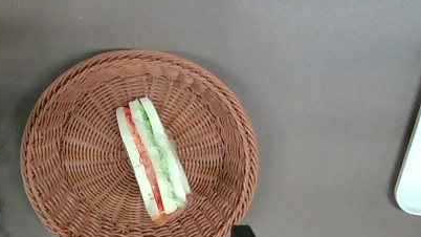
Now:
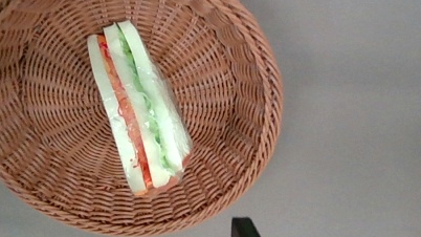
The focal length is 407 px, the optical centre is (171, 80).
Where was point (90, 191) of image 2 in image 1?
[109, 233]
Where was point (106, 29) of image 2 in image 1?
[130, 103]
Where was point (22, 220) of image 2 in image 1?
out of view
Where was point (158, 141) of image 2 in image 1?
[168, 180]
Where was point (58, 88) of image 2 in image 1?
[90, 147]
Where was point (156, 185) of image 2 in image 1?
[167, 212]
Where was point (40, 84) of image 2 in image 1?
[76, 144]
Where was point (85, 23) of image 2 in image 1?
[114, 99]
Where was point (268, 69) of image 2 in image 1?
[247, 132]
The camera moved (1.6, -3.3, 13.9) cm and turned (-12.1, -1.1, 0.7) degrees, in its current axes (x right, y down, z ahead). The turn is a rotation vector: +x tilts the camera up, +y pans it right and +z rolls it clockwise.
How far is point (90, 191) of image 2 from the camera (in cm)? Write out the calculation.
In image 1: (109, 233)
Lens distortion: small
Without the rotation = (109, 233) rotated by (12.1, 1.1, -0.7) degrees = (121, 141)
Parallax in y = 141 − 191 = -50 px
Pixels from centre = 141 − 80 = 61 px
Depth = (focal length × move down − pixels from centre × move ahead) ÷ parallax = (407 × (-3.3) − 61 × 13.9) ÷ (-50) = (-1343.1 − 847.9) ÷ (-50) = -2191 ÷ (-50) = 43.8 cm
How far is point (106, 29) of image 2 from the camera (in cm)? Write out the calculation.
In image 1: (130, 103)
Lens distortion: small
Without the rotation = (130, 103) rotated by (12.1, 1.1, -0.7) degrees = (137, 17)
Parallax in x = 137 − 106 = 31 px
Pixels from centre = 137 − 171 = -34 px
Depth = (focal length × move right − pixels from centre × move ahead) ÷ parallax = (407 × 1.6 − (-34) × 13.9) ÷ 31 = (651.2 − (-472.6)) ÷ 31 = 1123.8 ÷ 31 = 36.3 cm
